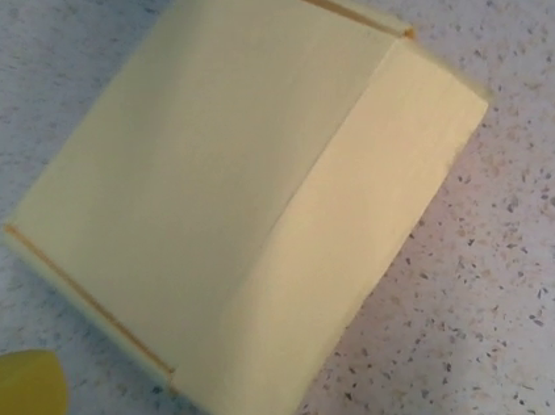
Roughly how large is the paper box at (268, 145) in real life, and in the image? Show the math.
Actual size ≈ 15.0 cm
Opposite edges: (126, 352), (364, 7)
Size in the image = √((364 - 126)² + (352 - 7)²) = 419 px
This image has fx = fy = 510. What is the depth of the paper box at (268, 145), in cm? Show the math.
Depth = focal length × actual size / size in the image = 510 × 15.0 / 419 = 18.3 cm
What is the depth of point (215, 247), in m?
0.177
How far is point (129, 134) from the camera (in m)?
0.203
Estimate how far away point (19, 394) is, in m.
0.081
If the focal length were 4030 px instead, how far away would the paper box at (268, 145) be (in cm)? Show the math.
Depth = focal length × actual size / size in the image = 4030 × 15.0 / 419 = 144.3 cm
